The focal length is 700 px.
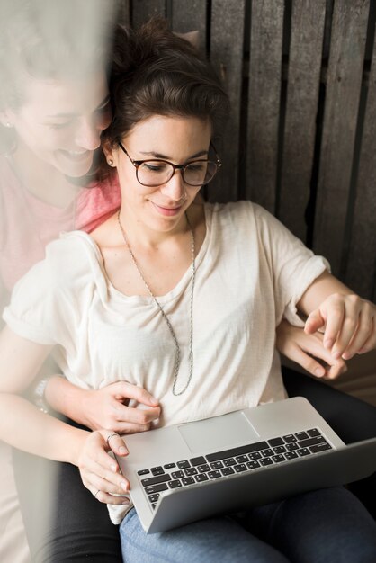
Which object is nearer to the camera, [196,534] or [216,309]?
[196,534]

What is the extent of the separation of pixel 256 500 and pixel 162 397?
9.5 inches

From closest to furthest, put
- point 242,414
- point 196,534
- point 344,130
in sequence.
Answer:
point 196,534, point 242,414, point 344,130

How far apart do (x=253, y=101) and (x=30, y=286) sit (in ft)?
2.42

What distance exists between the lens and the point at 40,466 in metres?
1.18

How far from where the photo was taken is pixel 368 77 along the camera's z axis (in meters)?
1.57

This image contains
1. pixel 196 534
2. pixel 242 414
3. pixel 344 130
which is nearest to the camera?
pixel 196 534

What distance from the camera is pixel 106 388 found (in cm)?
115

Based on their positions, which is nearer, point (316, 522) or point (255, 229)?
point (316, 522)

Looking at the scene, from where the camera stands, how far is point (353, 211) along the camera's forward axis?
5.63ft

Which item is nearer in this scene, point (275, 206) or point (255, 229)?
point (255, 229)

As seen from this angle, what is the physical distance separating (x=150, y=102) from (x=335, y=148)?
2.19 ft

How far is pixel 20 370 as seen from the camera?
3.84 feet

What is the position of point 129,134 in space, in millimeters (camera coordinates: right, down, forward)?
(-94, -237, 1129)

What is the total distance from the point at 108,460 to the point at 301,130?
94 cm

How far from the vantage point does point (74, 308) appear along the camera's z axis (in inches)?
46.2

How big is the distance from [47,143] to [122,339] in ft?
1.10

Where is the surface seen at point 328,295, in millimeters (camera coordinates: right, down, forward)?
(250, 25, 1242)

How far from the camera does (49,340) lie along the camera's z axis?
3.85 feet

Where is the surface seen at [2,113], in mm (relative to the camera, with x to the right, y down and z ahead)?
(-273, -247, 1029)

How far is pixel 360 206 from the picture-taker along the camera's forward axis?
5.56 feet

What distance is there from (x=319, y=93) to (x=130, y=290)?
735 mm

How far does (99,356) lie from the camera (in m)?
1.17
